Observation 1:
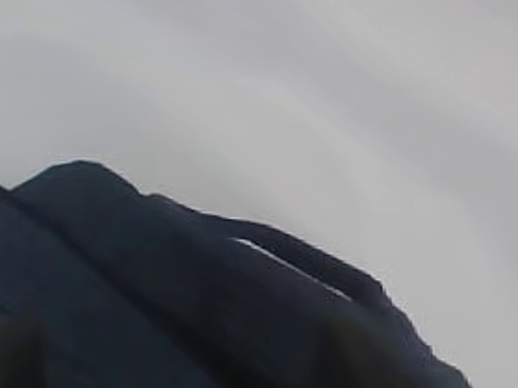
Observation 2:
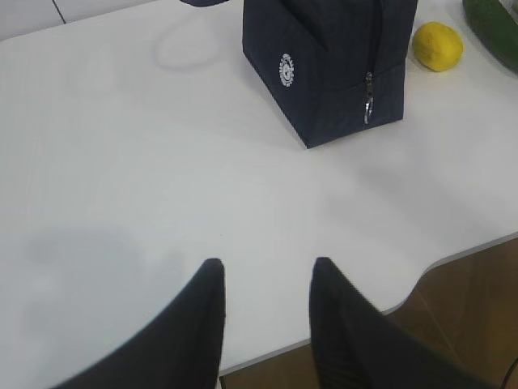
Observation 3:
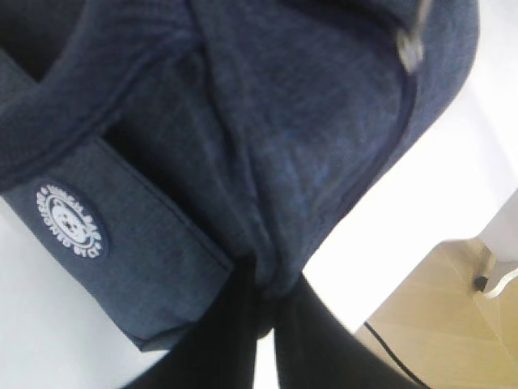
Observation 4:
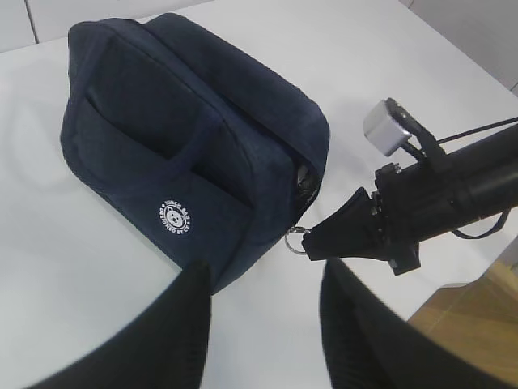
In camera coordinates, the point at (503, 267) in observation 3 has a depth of 135 centimetres.
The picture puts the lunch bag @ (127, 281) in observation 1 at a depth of 32 centimetres.
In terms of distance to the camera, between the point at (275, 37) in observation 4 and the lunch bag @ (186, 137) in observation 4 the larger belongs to the point at (275, 37) in observation 4.
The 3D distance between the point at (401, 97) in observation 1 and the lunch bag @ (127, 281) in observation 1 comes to 35 centimetres.
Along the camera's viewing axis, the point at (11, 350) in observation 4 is 36 centimetres out.
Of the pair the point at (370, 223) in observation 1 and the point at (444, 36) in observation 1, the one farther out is the point at (444, 36) in observation 1.
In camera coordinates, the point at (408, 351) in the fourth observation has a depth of 7 centimetres.
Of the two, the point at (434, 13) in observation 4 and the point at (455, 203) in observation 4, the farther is the point at (434, 13) in observation 4.
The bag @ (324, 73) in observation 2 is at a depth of 39 centimetres.
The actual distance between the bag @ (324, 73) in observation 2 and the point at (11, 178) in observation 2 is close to 39 centimetres.
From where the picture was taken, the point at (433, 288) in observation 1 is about 56 centimetres away.
